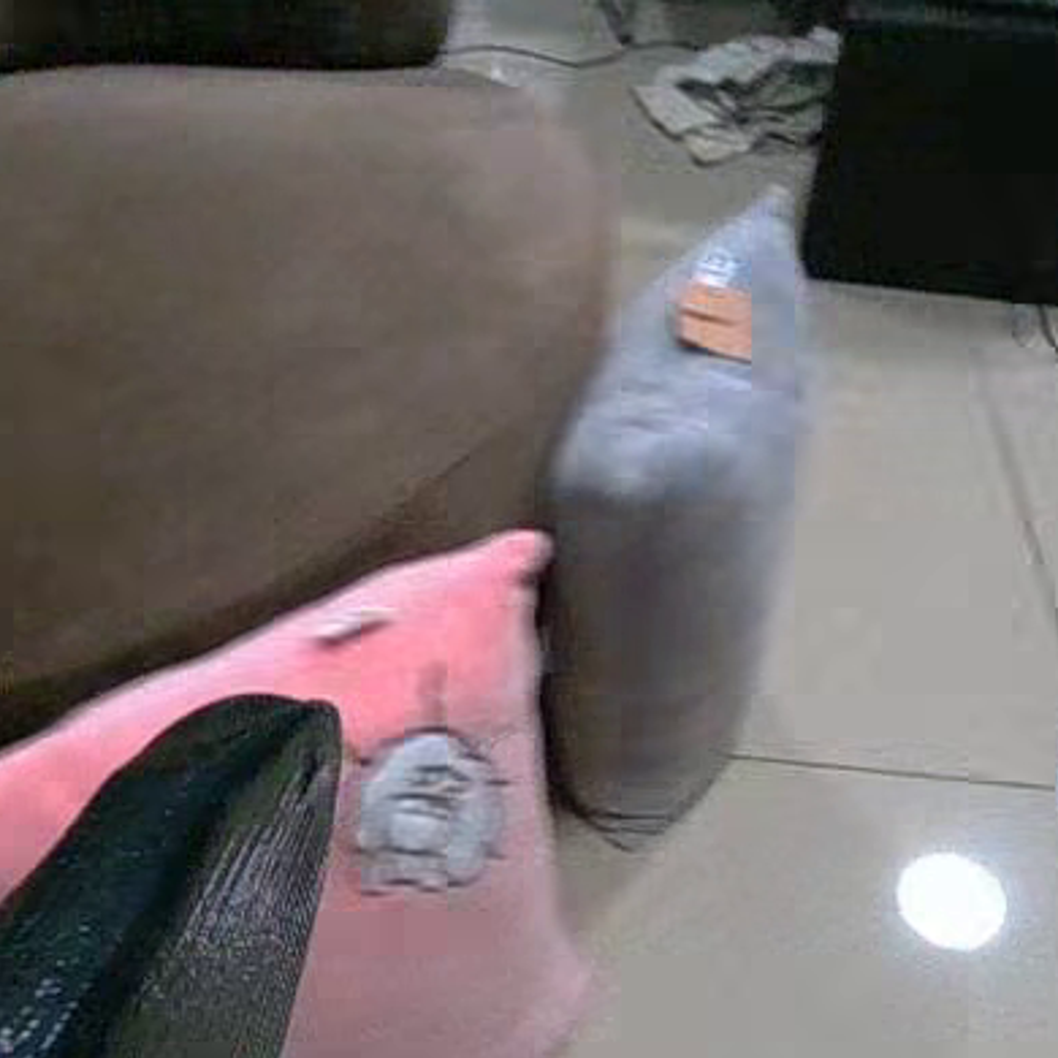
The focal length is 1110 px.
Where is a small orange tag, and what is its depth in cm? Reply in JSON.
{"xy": [714, 313], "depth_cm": 58.7}
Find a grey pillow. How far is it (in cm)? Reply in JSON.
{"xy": [671, 476], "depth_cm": 50.6}
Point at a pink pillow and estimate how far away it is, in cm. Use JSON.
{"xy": [443, 983], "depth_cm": 49.3}
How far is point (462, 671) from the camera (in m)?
0.440
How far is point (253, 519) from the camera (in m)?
0.480
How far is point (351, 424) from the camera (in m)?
0.515
